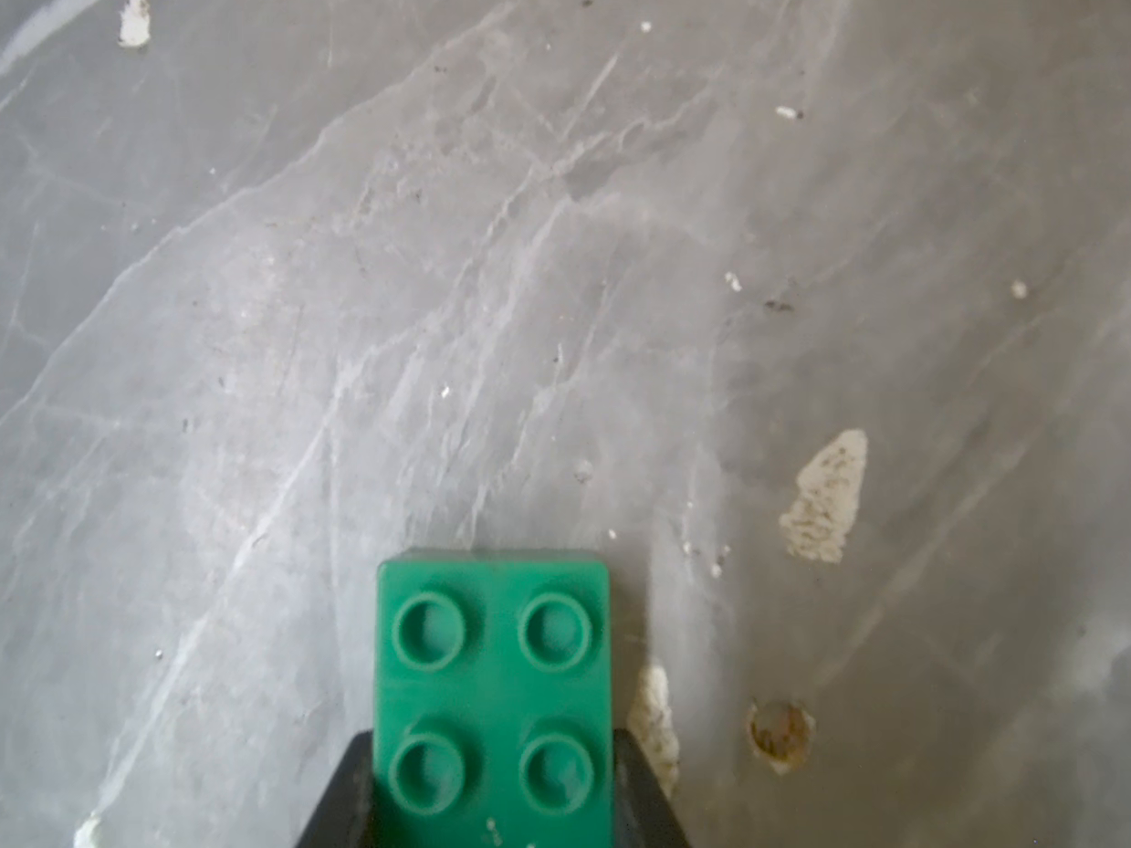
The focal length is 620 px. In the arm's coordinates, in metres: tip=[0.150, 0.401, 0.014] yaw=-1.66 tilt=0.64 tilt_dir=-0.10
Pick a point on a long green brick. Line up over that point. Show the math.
Long green brick: at (490, 654)
Where the gripper would land: (486, 768)
Gap right in the image ~ -0.001 m
Gap up in the image ~ 0.018 m
Image right, in the arm's axes = (cos(yaw), sin(yaw)) = (cos(-1.66), sin(-1.66)) = (-0.089, -0.996)
Image up, in the arm's axes = (-sin(yaw), cos(yaw)) = (0.996, -0.089)
Move = gap right * image right + gap up * image up = -0.001 * (-0.089, -0.996) + 0.018 * (0.996, -0.089) = (0.018, -0.001) m
Goal = tip + move = (0.150, 0.401) + (0.018, -0.001) = (0.168, 0.400) m
Length of the move = sqrt(0.018**2 + (-0.001)**2) = 0.018 m
Lined up already (within 0.02 m)? 0.018 < 0.02, so yes
